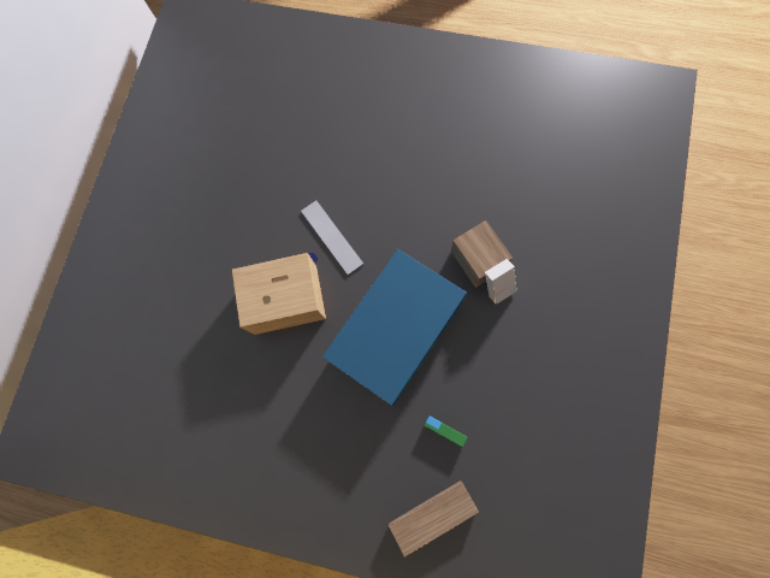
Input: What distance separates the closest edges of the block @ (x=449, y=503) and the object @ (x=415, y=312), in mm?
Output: 152
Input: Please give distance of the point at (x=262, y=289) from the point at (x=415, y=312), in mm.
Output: 248
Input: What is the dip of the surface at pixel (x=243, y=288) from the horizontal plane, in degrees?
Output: 0
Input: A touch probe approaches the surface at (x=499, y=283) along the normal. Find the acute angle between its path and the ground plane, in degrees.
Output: 23
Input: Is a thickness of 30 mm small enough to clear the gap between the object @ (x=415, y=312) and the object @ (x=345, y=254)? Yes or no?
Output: yes
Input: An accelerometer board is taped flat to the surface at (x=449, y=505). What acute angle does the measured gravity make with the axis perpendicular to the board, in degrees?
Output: 0
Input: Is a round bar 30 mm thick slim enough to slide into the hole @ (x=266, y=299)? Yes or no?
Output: no
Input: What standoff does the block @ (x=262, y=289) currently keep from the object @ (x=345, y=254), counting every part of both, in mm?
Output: 36
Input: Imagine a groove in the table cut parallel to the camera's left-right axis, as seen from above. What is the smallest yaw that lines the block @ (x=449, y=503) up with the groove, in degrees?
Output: 29
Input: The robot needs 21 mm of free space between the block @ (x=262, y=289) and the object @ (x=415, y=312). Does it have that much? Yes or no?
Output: yes
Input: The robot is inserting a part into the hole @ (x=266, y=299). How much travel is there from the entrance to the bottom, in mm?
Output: 7
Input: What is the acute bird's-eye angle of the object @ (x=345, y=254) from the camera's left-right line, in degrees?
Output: 54
